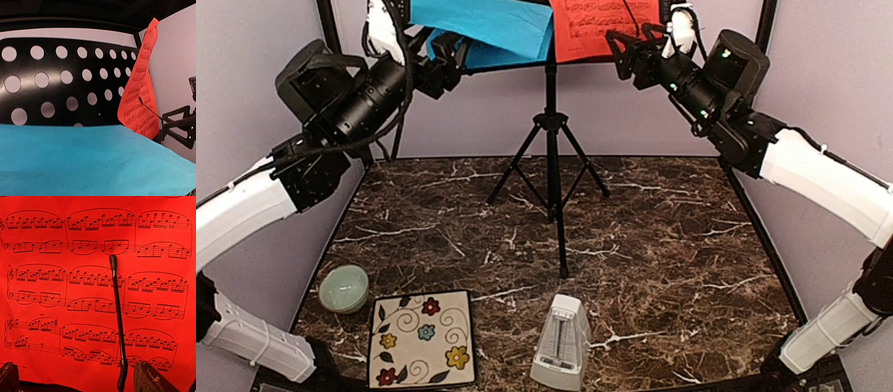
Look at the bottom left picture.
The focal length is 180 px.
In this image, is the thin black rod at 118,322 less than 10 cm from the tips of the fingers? yes
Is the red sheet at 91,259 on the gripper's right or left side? right
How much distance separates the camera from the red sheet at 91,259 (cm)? 13.8
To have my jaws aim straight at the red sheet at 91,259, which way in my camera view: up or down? up
